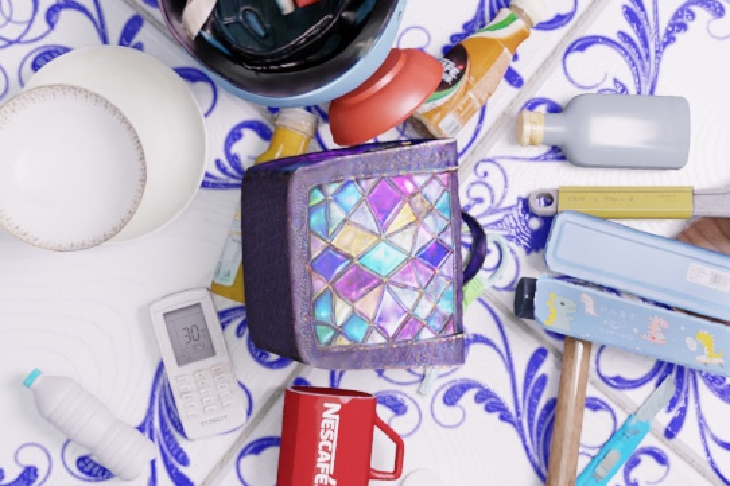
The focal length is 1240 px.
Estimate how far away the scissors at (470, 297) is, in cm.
118.7
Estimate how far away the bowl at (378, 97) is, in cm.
112.1
